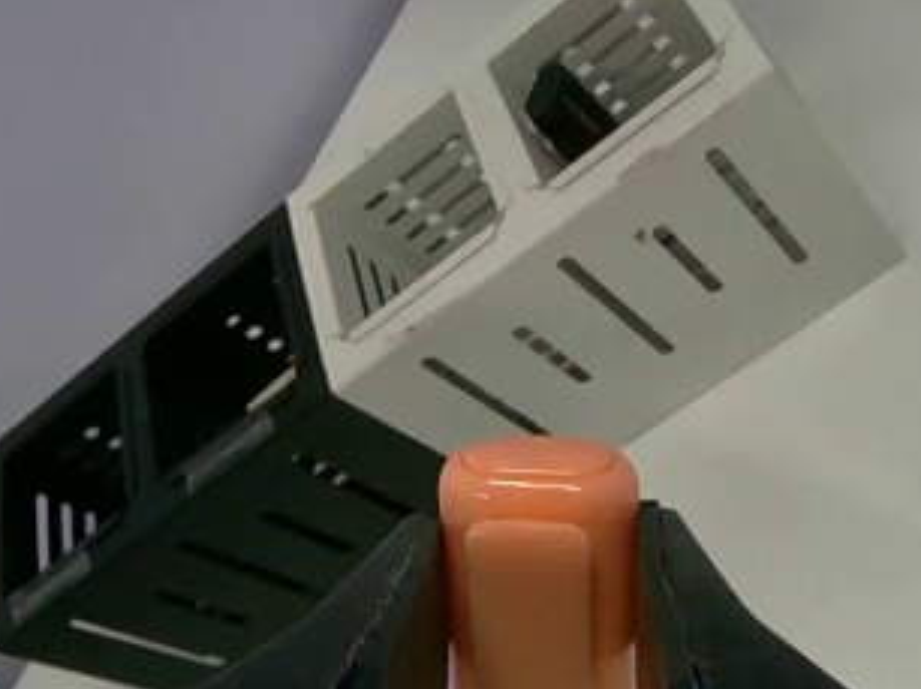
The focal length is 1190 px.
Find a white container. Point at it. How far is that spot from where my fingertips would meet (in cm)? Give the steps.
Where the fingertips would meet: pixel (545, 542), depth ≈ 14.9 cm
White container: pixel (624, 275), depth ≈ 42.1 cm
Ahead = object depth - fingertip depth = 42.1 - 14.9 = 27.2 cm
Right of the fingertips ≈ 1.8 cm
Down from the fingertips ≈ -5.9 cm
Distance = √(ahead² + right² + down²) = √(27.2² + 1.8² + (-5.9)²) = 27.9 cm
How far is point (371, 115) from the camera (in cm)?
70.2
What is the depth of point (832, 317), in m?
0.47
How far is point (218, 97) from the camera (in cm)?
69.2
